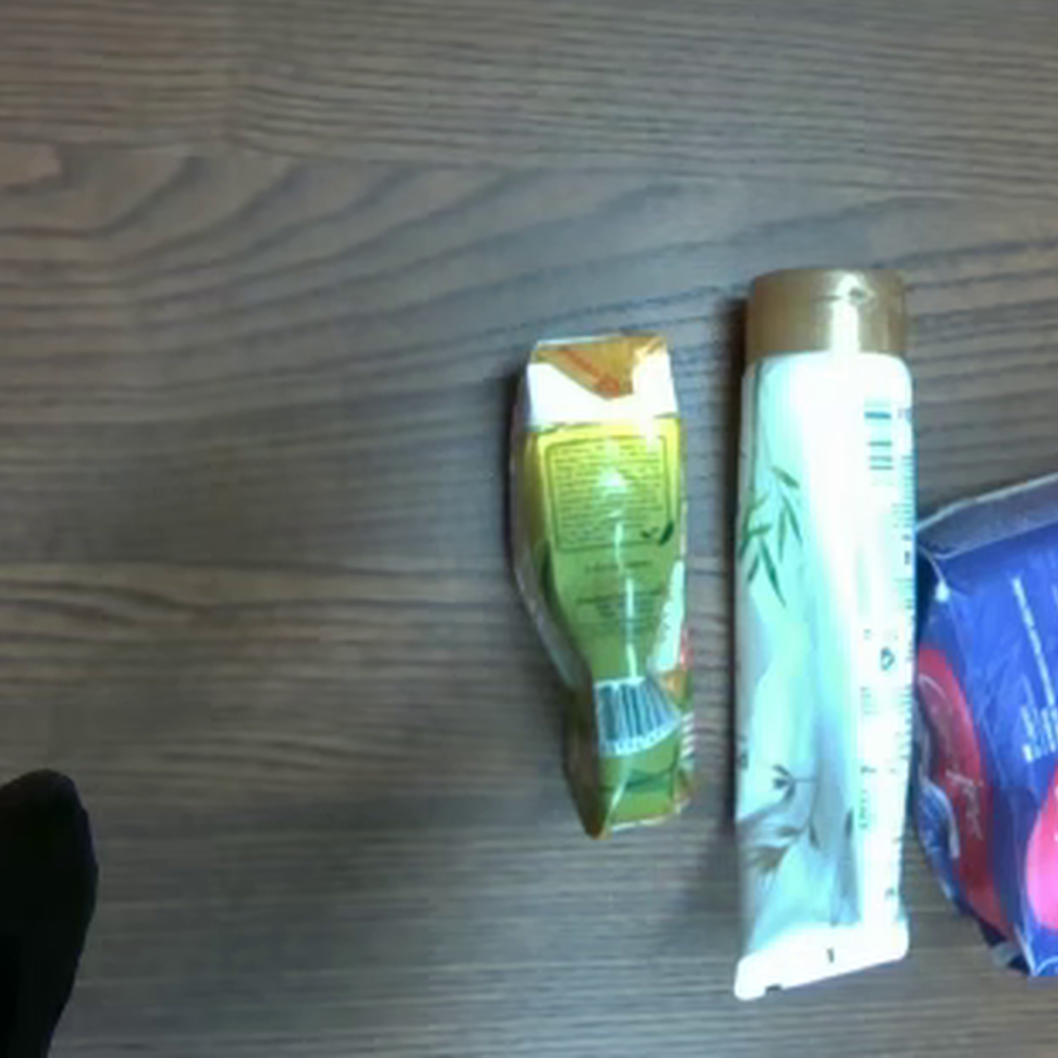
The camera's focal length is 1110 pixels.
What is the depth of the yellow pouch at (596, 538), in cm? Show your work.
True size ≈ 12.9 cm
Edge pixels: (591, 338), (605, 835)
Size in the image = √((605 - 591)² + (835 - 338)²) = 497 px
Depth = focal length × true size / size in the image = 1110 × 12.9 / 497 = 28.8 cm
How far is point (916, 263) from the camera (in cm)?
36.8
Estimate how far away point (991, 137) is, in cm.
37.4
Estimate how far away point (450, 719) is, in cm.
33.6
